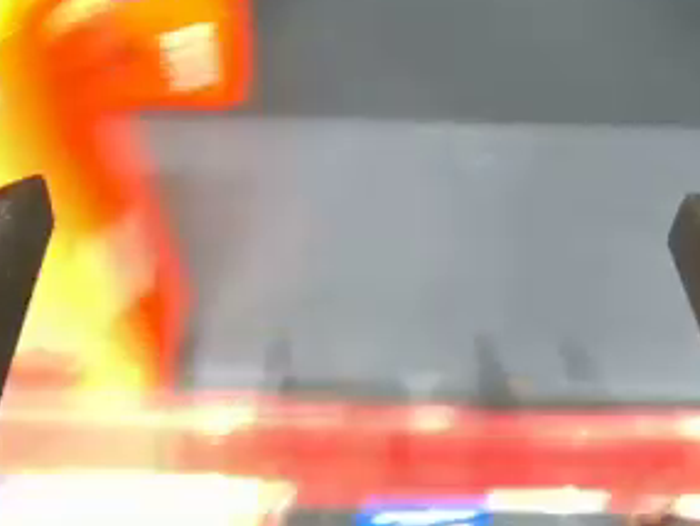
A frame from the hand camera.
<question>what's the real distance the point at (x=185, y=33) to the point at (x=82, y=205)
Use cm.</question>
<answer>Approx. 15.1 centimetres.</answer>
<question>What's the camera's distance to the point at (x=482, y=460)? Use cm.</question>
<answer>Approx. 29.5 centimetres.</answer>
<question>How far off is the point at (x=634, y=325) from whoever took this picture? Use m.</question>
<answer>Approx. 0.311 metres.</answer>
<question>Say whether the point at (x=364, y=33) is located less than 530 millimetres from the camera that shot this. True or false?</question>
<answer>True.</answer>
